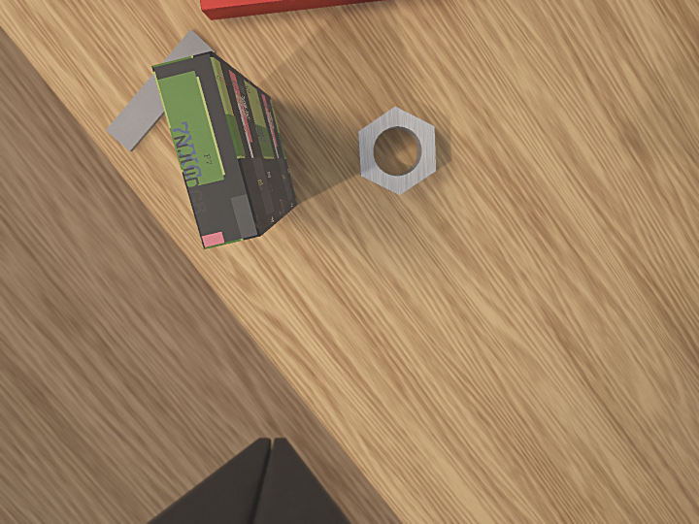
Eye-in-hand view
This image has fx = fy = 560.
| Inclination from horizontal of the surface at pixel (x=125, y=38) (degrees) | 0 deg |
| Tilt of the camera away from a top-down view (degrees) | 10 deg |
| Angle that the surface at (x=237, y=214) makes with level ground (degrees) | 0 deg |
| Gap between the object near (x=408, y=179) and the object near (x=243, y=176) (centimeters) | 4 centimetres |
